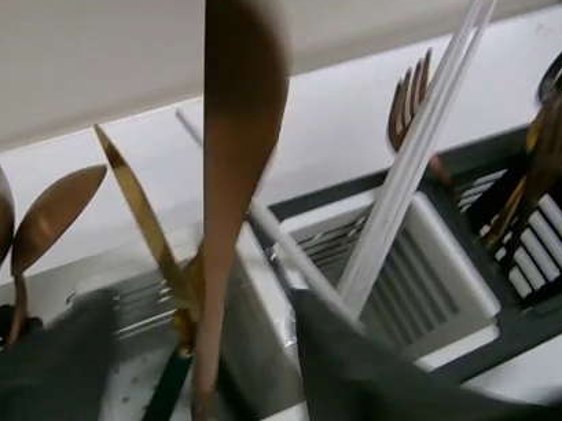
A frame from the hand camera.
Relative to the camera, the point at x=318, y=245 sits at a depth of 0.276 meters.
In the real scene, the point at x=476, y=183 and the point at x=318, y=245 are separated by 0.098 meters, point to point.
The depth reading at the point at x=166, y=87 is 0.426 meters.
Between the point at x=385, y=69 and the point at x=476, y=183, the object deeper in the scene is the point at x=385, y=69.
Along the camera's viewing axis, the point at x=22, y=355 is 0.089 meters out.
